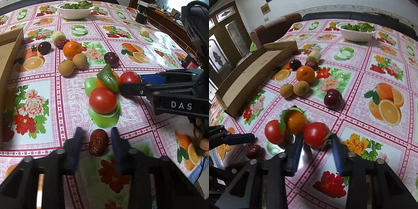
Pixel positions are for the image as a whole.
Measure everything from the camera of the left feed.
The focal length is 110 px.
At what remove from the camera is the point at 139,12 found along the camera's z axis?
41.1cm

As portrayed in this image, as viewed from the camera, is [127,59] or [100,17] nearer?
[127,59]

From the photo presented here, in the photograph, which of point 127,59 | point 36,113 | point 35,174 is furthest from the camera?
point 127,59

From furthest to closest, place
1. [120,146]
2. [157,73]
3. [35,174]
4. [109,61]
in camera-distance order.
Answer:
[109,61]
[157,73]
[120,146]
[35,174]

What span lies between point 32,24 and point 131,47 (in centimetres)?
37.3

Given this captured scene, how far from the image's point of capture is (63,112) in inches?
5.33

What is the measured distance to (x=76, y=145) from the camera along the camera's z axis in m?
0.092

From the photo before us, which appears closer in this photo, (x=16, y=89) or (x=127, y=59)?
(x=16, y=89)

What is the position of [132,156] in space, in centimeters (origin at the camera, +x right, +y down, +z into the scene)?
(2.2, 4.0, 7.7)

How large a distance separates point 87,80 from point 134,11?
2.298 ft

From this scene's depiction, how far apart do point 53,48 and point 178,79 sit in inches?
9.80

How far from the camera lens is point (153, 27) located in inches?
17.98

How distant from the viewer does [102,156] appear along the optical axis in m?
0.116

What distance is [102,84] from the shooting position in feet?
0.469

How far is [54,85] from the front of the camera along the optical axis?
0.506 feet

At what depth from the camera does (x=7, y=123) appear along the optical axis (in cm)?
10.6

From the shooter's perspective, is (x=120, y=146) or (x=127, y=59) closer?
(x=120, y=146)

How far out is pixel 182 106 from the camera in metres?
0.075

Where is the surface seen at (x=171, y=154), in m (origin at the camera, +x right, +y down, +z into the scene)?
(0.101, 0.075, 0.128)

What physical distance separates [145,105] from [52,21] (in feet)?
1.361

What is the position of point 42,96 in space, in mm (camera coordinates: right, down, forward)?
(-89, -11, 140)

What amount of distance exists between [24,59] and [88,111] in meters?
0.180

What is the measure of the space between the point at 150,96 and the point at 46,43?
0.215 meters
